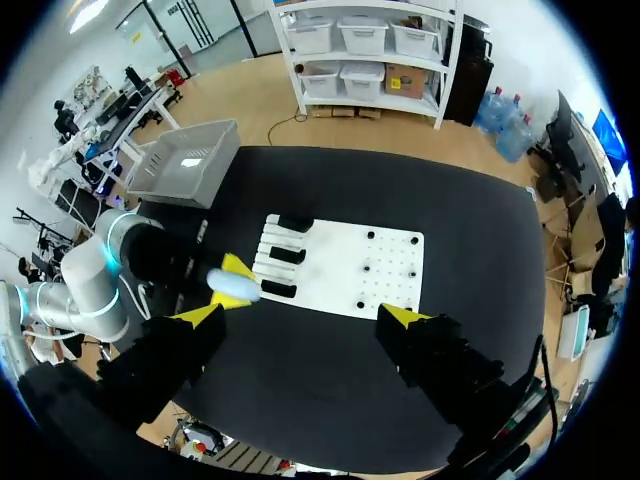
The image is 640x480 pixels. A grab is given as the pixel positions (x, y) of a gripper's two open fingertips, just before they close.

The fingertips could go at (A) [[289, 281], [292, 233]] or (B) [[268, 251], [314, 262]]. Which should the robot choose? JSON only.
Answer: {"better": "B", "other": "blocked"}

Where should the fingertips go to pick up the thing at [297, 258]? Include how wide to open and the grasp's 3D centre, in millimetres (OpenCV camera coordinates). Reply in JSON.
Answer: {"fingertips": [[287, 268], [292, 246]], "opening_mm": 40, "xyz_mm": [-30, 41, 360]}

